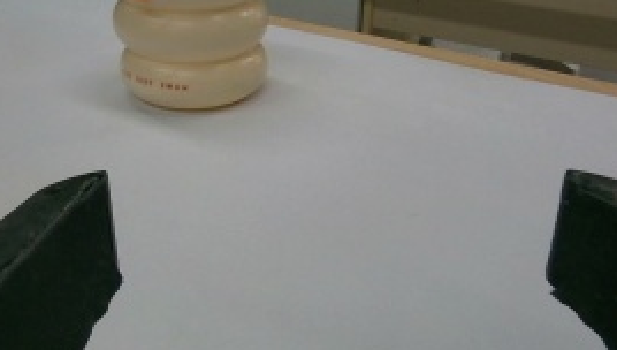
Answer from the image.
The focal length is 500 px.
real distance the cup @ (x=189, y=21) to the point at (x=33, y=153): 4.6 inches.
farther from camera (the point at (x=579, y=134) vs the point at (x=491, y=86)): The point at (x=491, y=86).
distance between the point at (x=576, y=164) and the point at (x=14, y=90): 14.4 inches.
